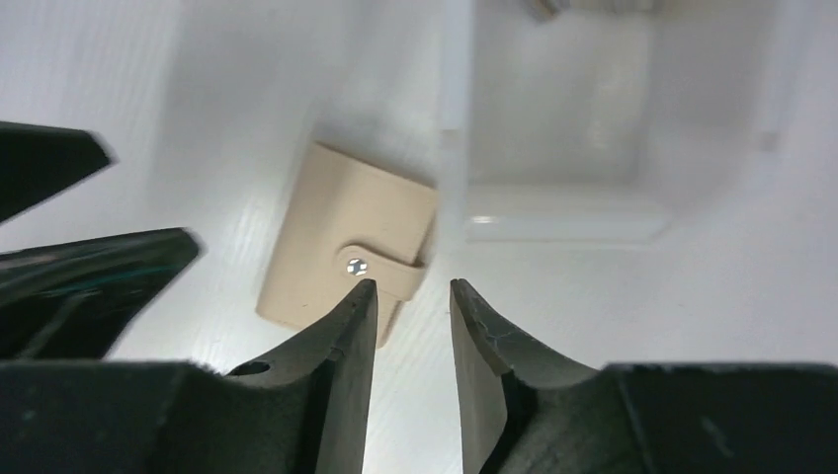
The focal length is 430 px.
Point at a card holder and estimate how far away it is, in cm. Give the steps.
Position in the image: (359, 217)
Opposite edges: (282, 228), (423, 274)
Apparent size = sqrt((423 - 282)**2 + (274 - 228)**2) = 148 px
Physical size ~ 8.3 cm
Distance = focal length * physical size / apparent size = 430 * 8.3 / 148 = 24.1 cm
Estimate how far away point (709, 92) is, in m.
0.215
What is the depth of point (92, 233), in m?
0.245
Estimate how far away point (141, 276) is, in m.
0.122
